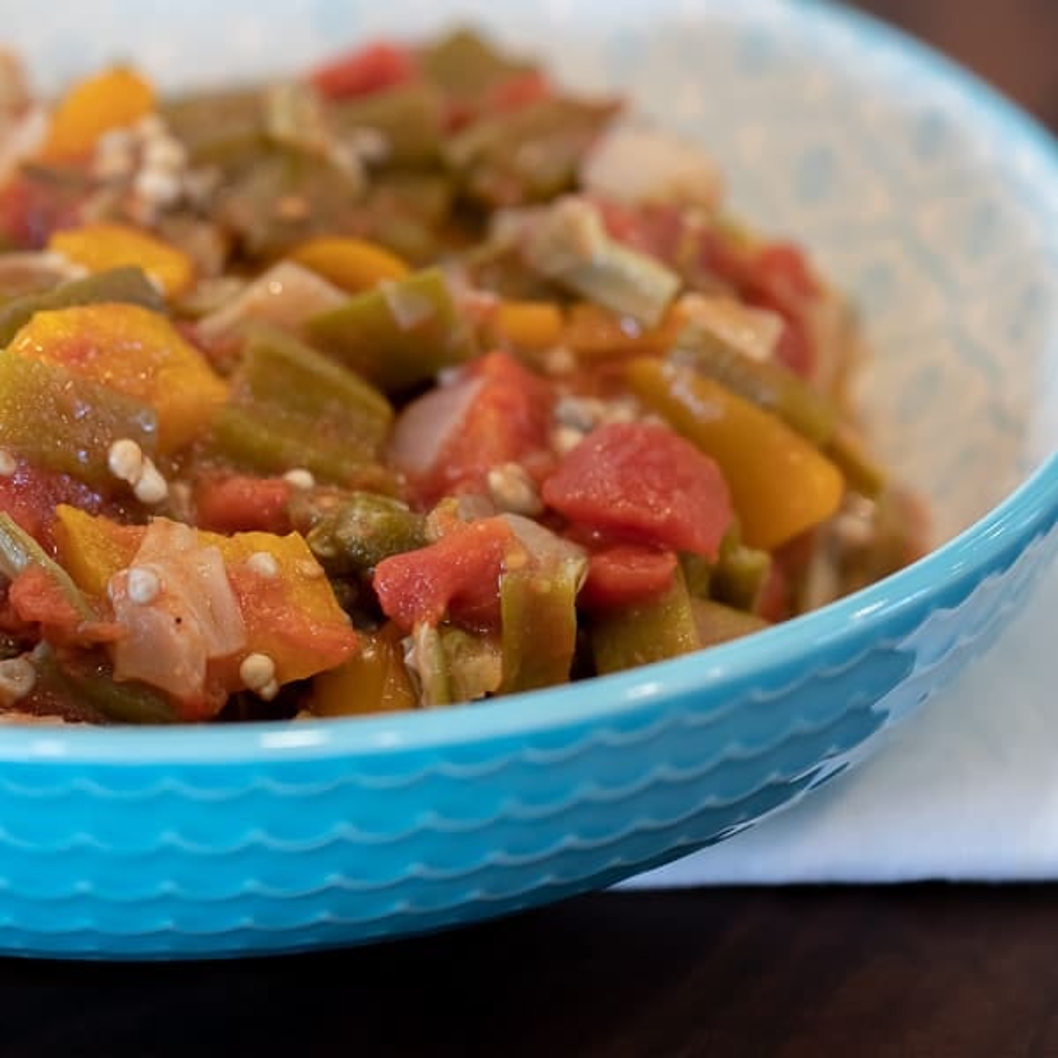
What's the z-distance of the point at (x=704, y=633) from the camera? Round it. ~27 cm.
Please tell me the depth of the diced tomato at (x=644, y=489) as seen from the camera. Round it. ~27 cm.
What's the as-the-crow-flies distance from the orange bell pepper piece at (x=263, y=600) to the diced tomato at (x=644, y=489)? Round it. ~5 cm.
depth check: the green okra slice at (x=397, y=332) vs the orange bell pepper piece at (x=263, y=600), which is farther The green okra slice.
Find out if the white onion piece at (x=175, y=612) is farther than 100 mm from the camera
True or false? True.
